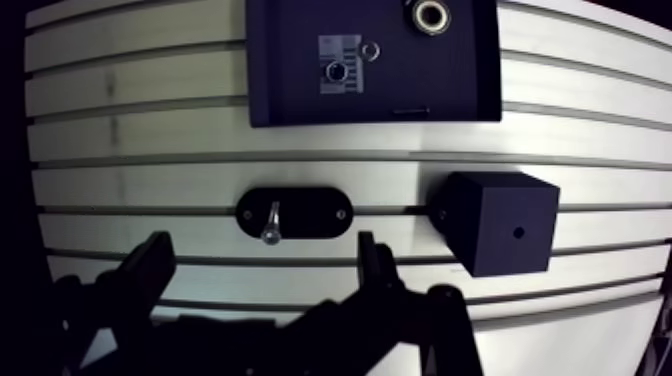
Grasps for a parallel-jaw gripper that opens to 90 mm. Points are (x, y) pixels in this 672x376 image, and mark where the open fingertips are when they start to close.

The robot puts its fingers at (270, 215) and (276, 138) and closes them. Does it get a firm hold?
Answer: No

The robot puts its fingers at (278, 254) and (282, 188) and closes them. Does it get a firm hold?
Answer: Yes

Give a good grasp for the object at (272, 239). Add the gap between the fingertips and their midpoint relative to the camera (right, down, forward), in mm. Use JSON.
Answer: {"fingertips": [[261, 255], [263, 182]], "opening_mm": 65, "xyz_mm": [-59, 18, 319]}

